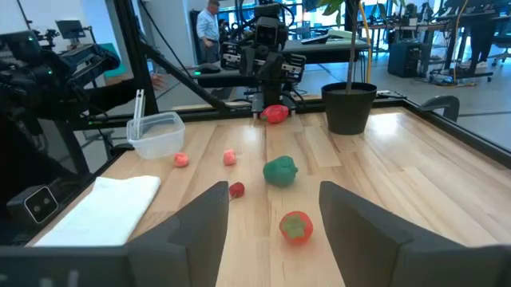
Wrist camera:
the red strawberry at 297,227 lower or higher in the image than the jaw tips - Lower
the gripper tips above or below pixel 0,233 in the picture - Above
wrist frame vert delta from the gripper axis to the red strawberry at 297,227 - 13.9 centimetres down
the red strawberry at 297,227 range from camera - 29.9 centimetres
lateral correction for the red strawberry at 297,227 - Right
